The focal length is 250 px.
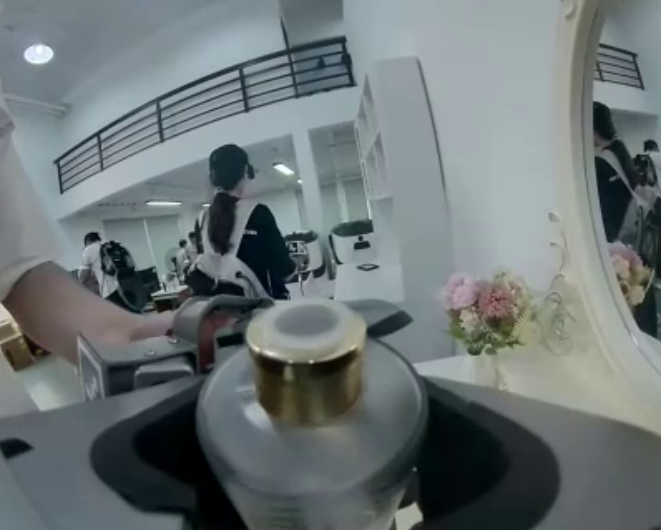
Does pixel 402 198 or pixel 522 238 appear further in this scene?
pixel 402 198

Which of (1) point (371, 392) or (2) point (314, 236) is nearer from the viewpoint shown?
(1) point (371, 392)

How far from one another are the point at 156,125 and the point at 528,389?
498.9cm

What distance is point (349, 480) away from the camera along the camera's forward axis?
6.6cm

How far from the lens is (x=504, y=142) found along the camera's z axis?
51.4 centimetres

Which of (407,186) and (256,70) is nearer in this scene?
(407,186)

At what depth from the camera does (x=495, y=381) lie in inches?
19.86

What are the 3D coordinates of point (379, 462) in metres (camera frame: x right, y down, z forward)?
(0.017, 0.065, 0.070)

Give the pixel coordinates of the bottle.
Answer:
(308, 482)

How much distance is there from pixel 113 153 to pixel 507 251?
553.5 cm

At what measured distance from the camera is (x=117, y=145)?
3346 mm

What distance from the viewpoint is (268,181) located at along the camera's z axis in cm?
434.0

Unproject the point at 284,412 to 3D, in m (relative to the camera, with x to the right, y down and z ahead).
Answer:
(-0.014, 0.047, 0.072)

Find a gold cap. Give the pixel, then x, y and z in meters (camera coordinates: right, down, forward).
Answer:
[304, 366], at (-0.007, 0.028, 0.067)

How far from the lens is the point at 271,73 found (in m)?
3.048

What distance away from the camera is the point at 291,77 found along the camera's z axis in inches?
120.05

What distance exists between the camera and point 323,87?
307.7cm

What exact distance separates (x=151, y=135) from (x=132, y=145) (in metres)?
0.493

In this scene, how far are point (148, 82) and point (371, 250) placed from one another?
15.166 ft
